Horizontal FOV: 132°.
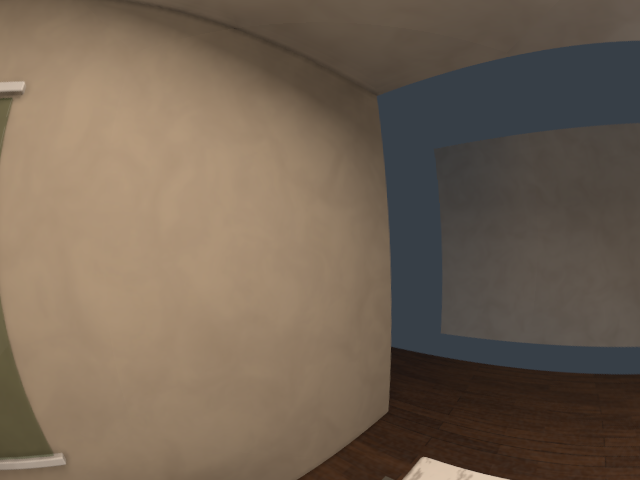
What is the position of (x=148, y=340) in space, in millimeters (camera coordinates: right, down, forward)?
(-753, 441, 1001)

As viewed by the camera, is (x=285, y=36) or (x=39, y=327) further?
(x=285, y=36)

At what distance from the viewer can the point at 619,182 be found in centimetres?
214.5

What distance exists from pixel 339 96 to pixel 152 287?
5.988 ft

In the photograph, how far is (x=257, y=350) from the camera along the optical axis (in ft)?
4.602

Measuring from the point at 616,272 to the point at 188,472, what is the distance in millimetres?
5065

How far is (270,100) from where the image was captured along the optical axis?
4.910 ft

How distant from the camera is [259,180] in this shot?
1.449 m

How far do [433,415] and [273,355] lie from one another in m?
1.876

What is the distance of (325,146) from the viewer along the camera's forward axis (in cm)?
181.9

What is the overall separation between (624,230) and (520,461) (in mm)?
3345

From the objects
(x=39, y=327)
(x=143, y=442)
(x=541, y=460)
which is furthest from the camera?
(x=541, y=460)

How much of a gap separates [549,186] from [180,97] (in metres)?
4.411

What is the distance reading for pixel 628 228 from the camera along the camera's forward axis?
208.7 cm

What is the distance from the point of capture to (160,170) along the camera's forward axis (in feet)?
3.506

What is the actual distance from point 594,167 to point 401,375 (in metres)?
3.985

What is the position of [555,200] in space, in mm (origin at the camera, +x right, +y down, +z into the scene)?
(3374, -566, 2936)

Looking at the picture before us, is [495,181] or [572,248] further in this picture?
[495,181]

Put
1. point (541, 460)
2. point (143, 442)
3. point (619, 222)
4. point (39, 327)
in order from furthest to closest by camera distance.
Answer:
point (619, 222) > point (541, 460) > point (143, 442) > point (39, 327)

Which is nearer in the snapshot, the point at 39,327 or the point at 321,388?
the point at 39,327

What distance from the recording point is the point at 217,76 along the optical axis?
1245 millimetres

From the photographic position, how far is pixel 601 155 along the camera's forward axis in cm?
231.0

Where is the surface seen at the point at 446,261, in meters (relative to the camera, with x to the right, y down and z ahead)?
(2.106, 0.358, 4.279)
